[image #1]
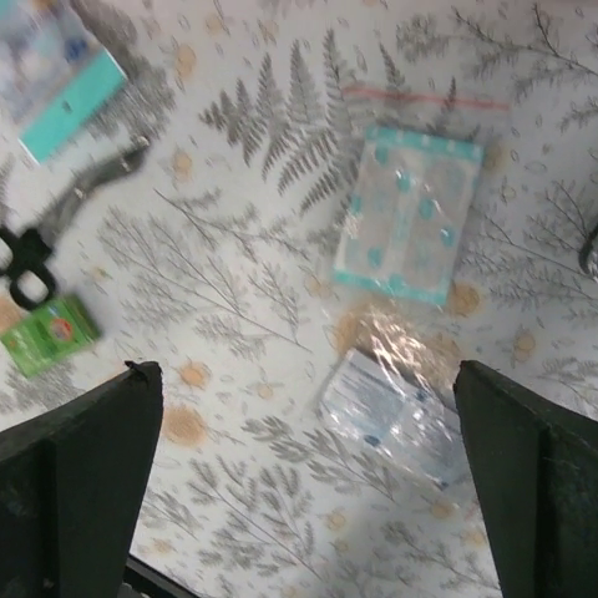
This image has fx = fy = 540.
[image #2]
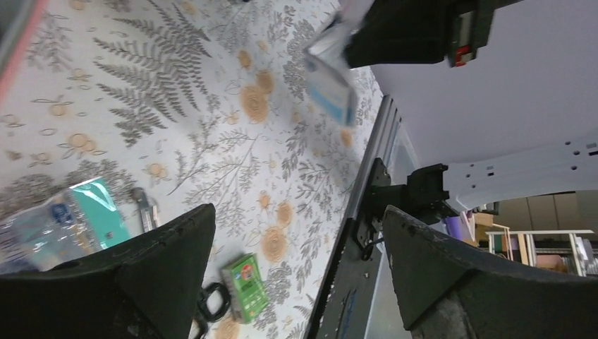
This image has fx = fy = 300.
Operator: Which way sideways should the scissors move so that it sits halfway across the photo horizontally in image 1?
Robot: right
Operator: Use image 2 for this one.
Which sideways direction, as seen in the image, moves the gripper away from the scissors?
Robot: right
